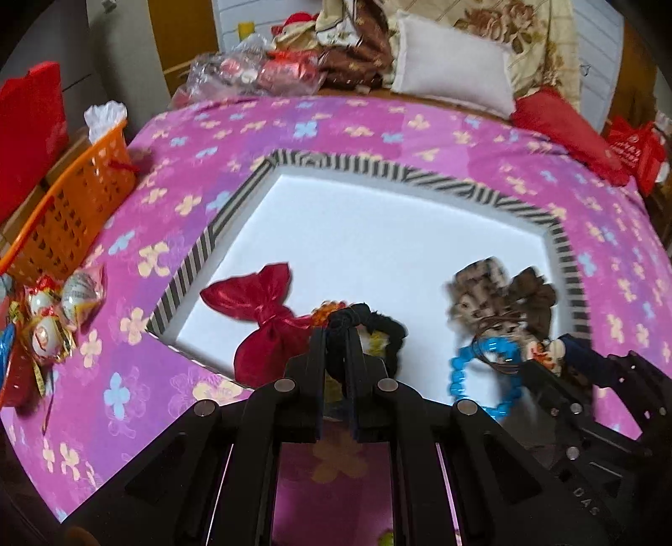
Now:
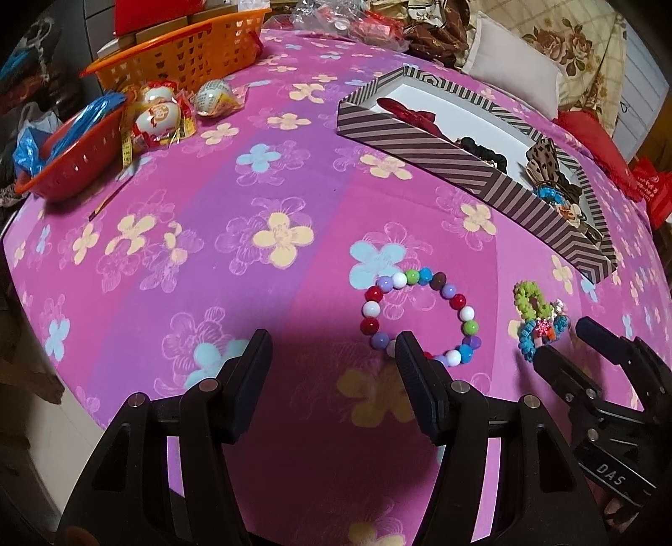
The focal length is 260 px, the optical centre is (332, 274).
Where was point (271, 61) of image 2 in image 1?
[149, 180]
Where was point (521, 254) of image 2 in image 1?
hidden
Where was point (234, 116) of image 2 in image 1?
[99, 315]
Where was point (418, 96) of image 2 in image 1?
[296, 198]
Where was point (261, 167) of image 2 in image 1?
[119, 412]
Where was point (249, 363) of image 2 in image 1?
on the gripper
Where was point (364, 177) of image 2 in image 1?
hidden
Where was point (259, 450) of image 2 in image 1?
out of view
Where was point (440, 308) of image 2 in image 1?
out of view
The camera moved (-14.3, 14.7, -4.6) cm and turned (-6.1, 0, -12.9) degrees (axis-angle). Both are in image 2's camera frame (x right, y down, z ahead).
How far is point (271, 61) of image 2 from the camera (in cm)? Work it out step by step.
Match in image 1: (149, 180)
Lens distortion: too large to triangulate
Depth by eye ≈ 35.4 cm
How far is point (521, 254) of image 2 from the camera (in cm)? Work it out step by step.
Match in image 1: hidden, so can't triangulate
Depth by eye ≈ 17.8 cm
